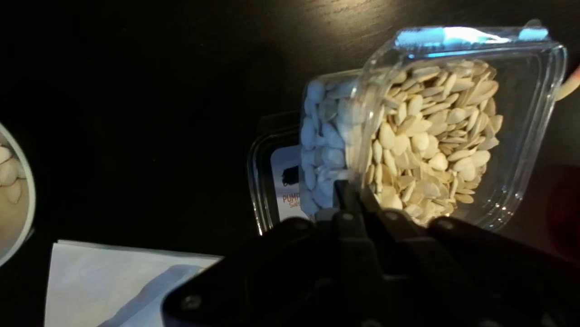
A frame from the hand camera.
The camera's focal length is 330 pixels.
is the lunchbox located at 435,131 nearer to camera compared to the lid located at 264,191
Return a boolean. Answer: true
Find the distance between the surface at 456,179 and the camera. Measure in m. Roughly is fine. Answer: It's roughly 0.18 meters from the lens.
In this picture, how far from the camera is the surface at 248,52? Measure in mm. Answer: Its depth is about 258 millimeters.
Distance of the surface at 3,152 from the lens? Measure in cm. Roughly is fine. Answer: It's roughly 23 centimeters from the lens.
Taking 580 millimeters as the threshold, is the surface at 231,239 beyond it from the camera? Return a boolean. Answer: false
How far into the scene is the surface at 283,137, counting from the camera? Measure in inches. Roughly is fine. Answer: Looks like 11 inches.
